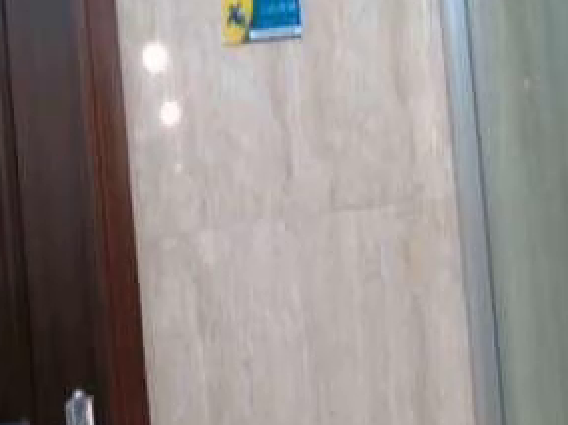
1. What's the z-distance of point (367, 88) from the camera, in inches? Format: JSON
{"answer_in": 41}
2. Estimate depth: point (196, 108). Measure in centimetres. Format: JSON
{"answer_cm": 100}
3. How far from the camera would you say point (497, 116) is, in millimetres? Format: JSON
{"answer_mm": 1001}
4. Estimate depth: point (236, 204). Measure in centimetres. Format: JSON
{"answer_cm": 100}
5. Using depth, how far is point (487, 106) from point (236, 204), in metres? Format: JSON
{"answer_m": 0.41}
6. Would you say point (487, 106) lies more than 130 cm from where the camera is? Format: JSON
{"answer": false}
